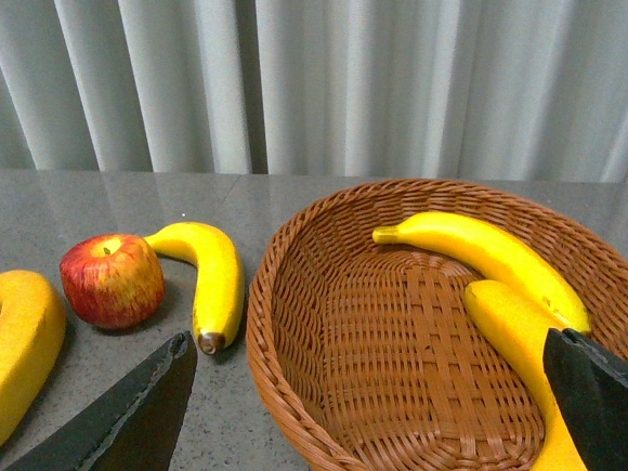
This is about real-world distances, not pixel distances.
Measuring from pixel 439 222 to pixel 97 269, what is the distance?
0.284 metres

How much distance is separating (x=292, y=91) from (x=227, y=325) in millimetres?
392

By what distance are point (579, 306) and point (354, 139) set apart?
0.399 meters

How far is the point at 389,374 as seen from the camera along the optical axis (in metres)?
0.282

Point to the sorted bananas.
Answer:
[484,251]

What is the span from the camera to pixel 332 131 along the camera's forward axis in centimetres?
63.3

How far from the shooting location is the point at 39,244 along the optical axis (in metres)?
0.465

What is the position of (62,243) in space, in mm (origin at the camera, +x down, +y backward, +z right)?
(8, -467, -271)

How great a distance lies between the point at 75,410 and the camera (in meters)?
0.274

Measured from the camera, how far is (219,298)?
0.319 metres

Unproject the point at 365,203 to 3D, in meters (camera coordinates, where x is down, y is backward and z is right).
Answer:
(-0.031, -0.409, 0.049)

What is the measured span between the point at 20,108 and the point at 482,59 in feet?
2.133

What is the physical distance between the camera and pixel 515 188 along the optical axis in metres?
0.592

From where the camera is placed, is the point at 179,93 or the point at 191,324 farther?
the point at 179,93

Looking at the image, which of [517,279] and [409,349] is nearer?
[409,349]

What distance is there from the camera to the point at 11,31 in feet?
1.890

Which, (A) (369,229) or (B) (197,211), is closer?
(A) (369,229)

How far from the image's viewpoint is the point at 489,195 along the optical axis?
0.399 meters
